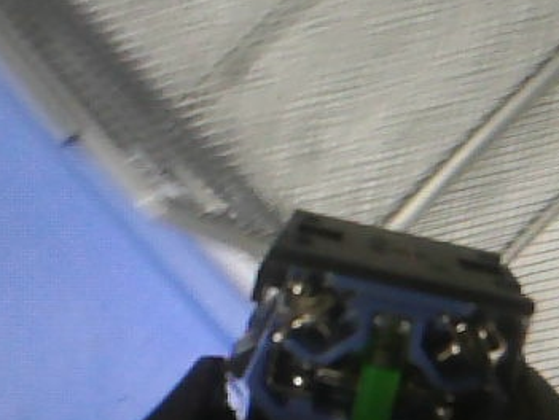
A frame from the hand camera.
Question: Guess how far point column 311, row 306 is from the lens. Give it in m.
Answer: Depth: 0.104m.

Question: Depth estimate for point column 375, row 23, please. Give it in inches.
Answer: It's 14.0in away.

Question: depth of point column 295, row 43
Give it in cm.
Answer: I'd say 36.2cm.

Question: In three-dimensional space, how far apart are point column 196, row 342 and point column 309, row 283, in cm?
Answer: Roughly 26.4cm in a straight line.

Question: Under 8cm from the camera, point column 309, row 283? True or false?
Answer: False

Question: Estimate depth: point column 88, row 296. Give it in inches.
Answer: Its depth is about 14.7in.

